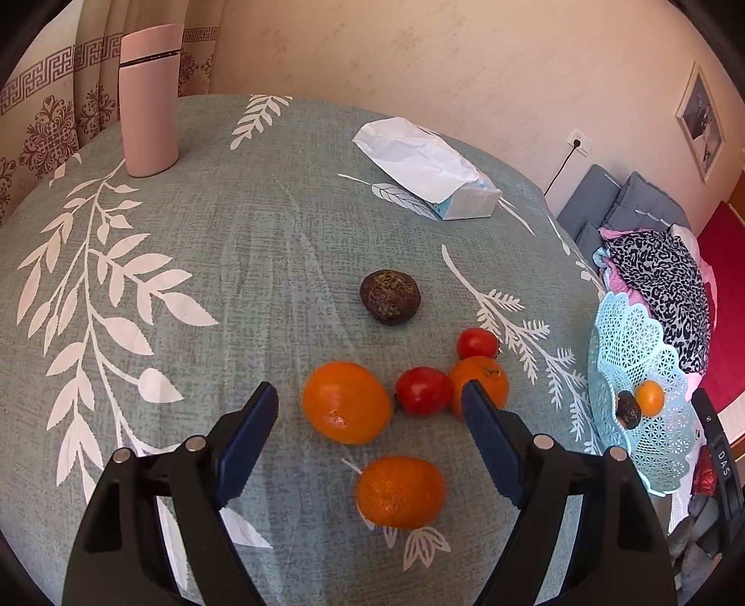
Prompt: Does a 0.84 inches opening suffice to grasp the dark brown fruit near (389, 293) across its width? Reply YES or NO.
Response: NO

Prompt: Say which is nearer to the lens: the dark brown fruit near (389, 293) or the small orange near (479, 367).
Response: the small orange

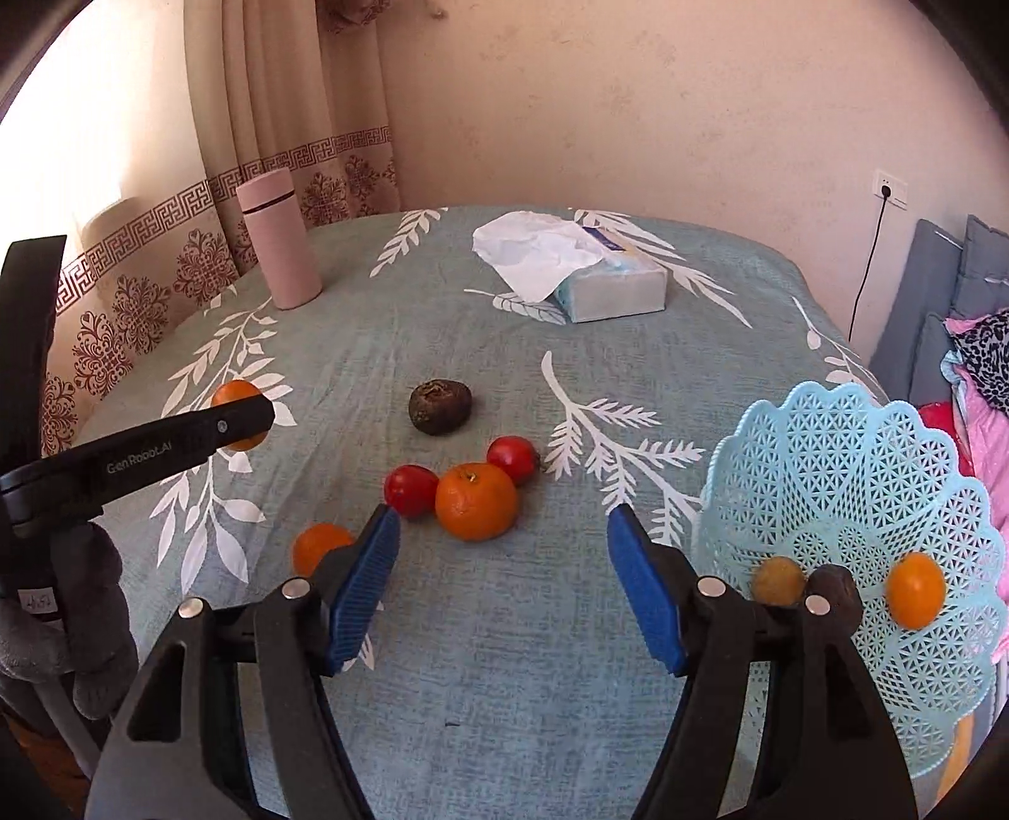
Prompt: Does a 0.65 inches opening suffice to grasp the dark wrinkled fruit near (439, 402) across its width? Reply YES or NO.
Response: NO

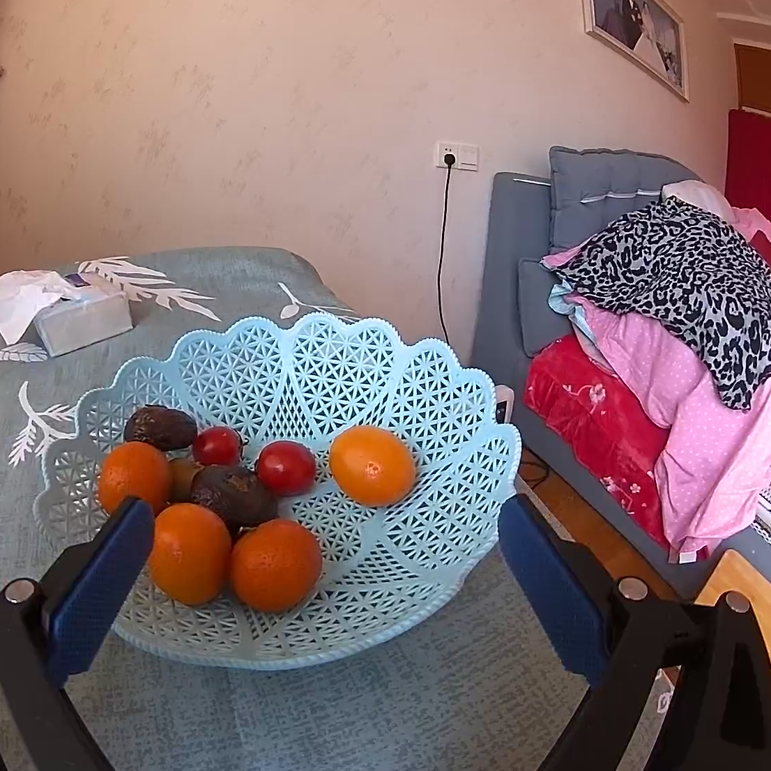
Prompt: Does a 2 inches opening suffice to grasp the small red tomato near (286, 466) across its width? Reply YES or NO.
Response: YES

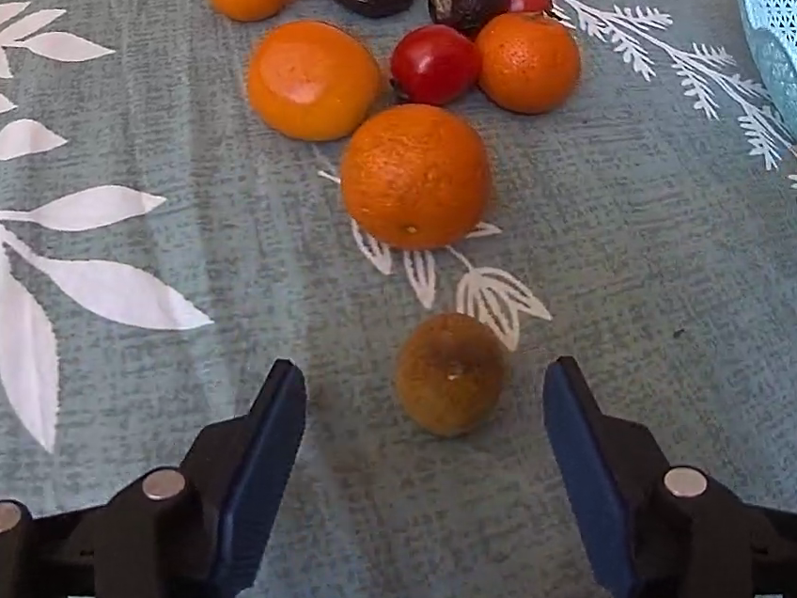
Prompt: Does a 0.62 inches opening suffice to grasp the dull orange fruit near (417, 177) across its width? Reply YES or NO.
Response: NO

